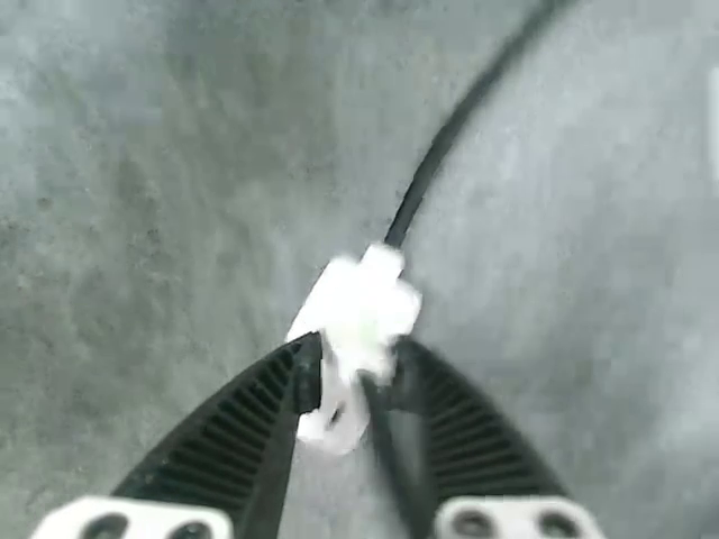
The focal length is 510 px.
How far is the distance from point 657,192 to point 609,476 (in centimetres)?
9.1

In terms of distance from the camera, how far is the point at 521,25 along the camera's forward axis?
154 mm

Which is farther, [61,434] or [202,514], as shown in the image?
[61,434]

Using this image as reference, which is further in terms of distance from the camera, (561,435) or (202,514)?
(561,435)

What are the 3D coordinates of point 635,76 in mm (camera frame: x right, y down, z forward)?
(82, -60, 158)

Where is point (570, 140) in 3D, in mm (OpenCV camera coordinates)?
(61, -40, 156)

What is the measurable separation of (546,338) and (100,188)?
0.139m

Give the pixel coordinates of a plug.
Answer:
(362, 304)

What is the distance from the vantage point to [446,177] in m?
0.153

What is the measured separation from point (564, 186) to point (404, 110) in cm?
5.4

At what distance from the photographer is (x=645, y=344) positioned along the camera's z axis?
16.1 cm

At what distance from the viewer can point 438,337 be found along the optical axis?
0.155 meters

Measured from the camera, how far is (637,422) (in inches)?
6.36

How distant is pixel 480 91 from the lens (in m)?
0.153

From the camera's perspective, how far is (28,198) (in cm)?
14.2

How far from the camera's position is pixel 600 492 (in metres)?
0.162

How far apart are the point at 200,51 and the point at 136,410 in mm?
105

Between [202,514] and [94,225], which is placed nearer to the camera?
[202,514]
